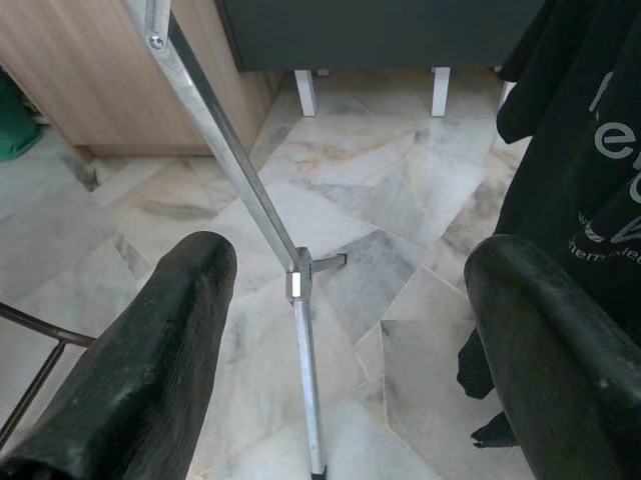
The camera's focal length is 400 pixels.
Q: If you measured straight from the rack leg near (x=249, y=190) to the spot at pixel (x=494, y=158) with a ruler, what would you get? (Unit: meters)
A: 0.876
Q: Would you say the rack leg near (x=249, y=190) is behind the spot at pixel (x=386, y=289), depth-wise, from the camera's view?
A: No
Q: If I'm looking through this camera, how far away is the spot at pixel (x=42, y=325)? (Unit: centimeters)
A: 73.4
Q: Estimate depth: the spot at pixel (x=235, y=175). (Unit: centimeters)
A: 33.6
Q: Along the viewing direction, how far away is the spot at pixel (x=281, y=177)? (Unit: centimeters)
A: 112.1
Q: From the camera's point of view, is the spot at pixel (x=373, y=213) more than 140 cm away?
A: No
